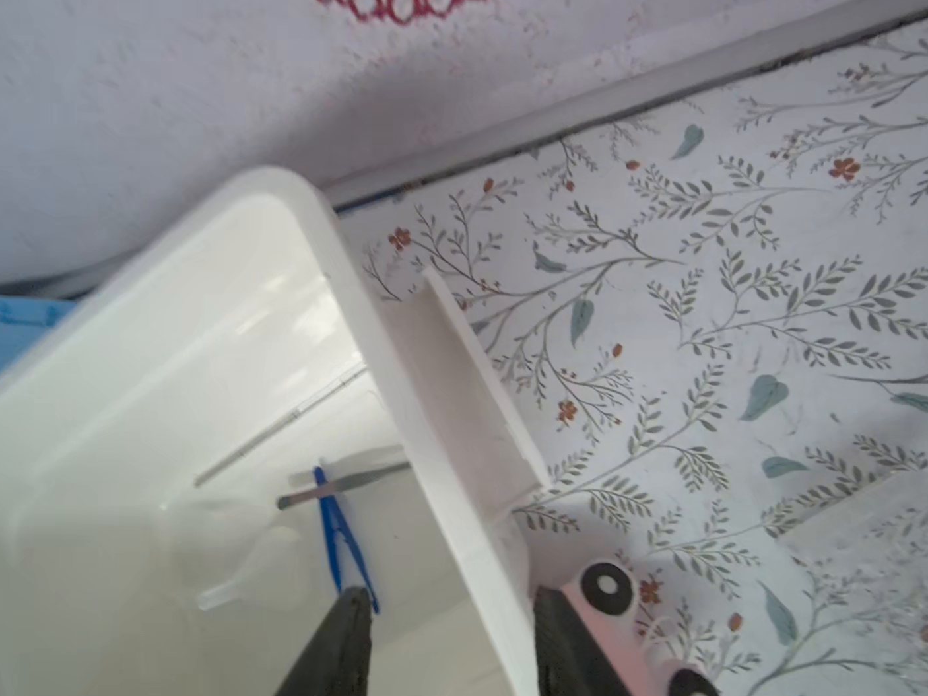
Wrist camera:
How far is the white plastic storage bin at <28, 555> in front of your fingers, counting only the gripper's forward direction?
approximately 15.3 centimeters
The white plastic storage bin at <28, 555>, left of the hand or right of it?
left
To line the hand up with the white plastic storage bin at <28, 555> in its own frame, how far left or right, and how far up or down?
left by 28.4 centimeters, down by 15.6 centimeters
